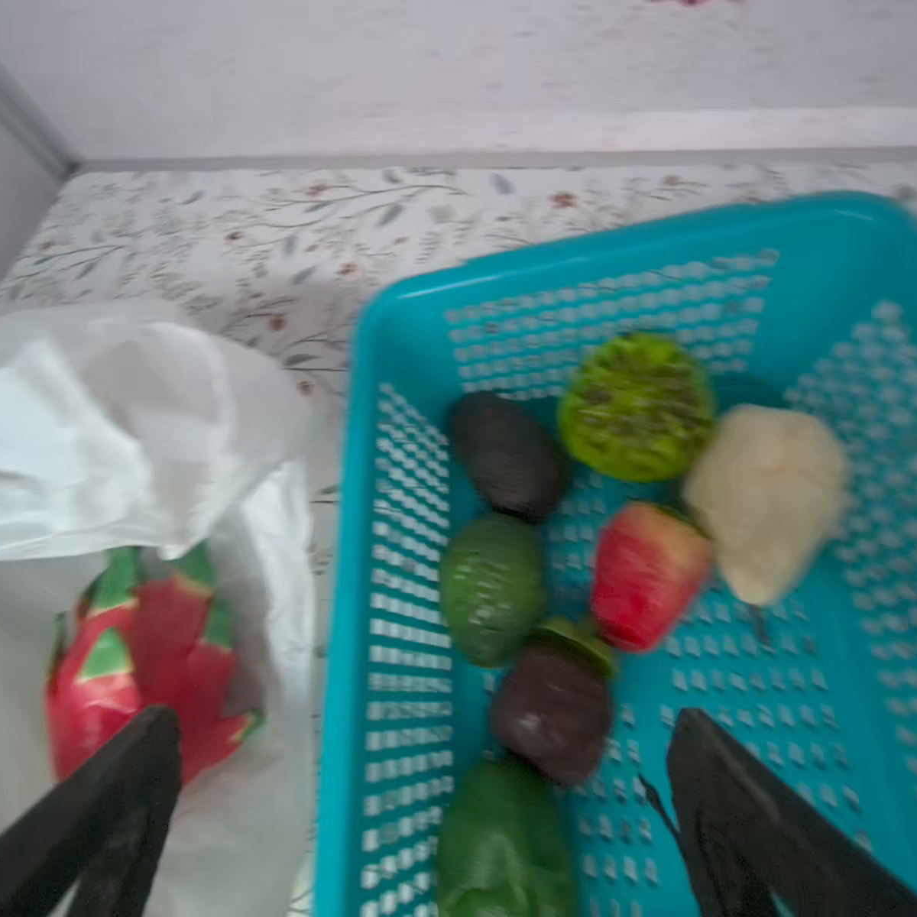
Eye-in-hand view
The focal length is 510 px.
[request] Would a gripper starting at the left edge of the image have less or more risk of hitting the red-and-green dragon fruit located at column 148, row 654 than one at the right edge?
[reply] More.
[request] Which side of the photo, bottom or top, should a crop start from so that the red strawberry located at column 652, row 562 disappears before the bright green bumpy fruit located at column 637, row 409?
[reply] Bottom.
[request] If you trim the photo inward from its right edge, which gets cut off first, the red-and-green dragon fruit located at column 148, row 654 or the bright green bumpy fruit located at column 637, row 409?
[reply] The bright green bumpy fruit.
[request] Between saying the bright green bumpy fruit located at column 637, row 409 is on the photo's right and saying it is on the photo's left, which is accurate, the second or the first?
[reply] The first.
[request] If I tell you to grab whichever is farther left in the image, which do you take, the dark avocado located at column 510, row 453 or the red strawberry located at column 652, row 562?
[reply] The dark avocado.
